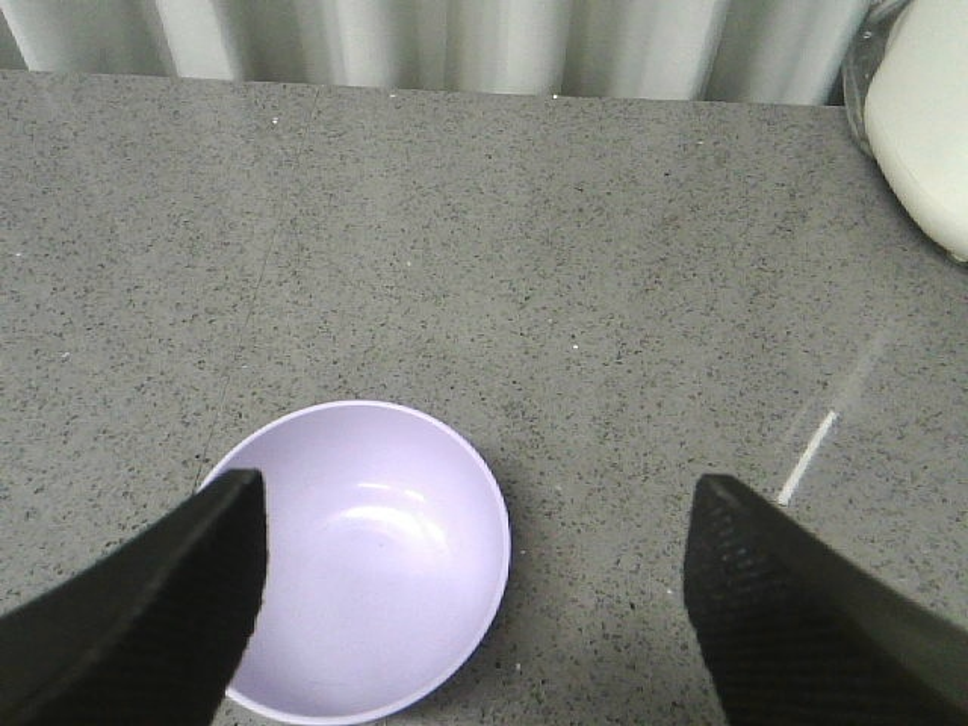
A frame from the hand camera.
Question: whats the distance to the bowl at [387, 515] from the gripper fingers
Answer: The bowl at [387, 515] is located 9.7 in from the end effector's fingertips.

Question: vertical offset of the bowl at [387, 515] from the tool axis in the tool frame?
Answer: In the gripper's frame, the vertical correction needed to align with the bowl at [387, 515] is 5.3 in down.

